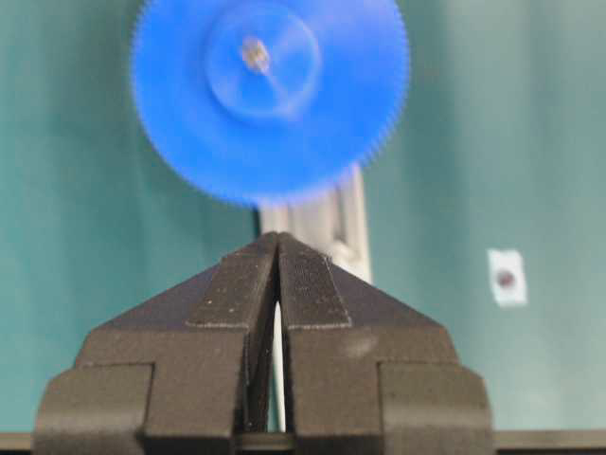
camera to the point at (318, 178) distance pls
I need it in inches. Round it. I'd estimate 12 in.
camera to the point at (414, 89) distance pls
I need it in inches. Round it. I'd estimate 14 in.
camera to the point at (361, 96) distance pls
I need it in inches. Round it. I'd estimate 12 in.
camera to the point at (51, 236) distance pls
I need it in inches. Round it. I'd estimate 15 in.
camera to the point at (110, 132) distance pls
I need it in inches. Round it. I'd estimate 15 in.
